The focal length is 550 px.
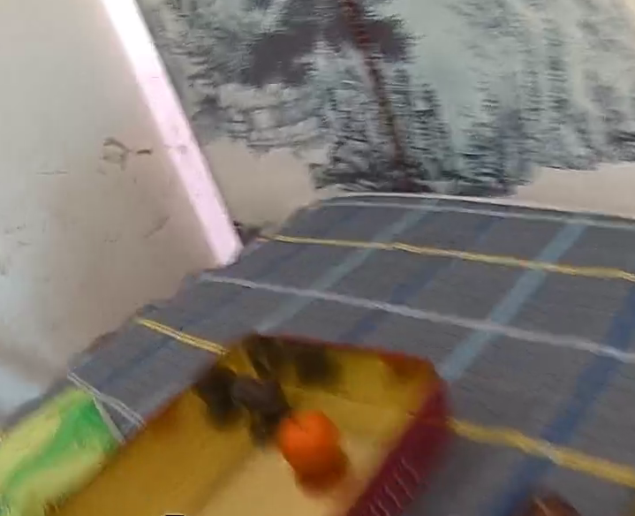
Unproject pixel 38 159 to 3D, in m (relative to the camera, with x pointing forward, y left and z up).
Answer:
(1.001, 0.560, 0.228)

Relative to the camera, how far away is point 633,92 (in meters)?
0.574

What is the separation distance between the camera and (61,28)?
998 millimetres

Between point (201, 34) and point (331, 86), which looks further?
point (201, 34)

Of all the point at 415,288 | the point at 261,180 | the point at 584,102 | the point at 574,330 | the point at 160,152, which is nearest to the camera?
the point at 574,330

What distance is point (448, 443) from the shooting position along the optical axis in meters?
0.319

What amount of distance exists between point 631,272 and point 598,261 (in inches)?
1.48

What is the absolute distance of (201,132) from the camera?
44.16 inches

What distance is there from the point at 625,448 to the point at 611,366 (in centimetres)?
7.8

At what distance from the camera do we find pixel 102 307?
1116 mm

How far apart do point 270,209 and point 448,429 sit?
2.768ft

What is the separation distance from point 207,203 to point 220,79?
332mm

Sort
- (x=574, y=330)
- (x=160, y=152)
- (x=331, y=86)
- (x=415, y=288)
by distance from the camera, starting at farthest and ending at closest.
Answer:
(x=160, y=152)
(x=331, y=86)
(x=415, y=288)
(x=574, y=330)

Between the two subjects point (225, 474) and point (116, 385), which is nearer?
point (225, 474)

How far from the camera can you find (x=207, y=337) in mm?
548

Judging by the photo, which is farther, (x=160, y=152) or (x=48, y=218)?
(x=160, y=152)

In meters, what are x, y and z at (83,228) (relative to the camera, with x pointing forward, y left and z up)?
(1.081, 0.490, 0.081)

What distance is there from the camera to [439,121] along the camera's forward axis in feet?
2.558

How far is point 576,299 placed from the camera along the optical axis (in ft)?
1.380

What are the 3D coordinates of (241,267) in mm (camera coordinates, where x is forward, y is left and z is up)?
(696, 97, -11)

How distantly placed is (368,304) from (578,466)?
0.270 metres

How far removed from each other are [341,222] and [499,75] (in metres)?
0.299

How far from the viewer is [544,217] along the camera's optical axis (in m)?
0.576
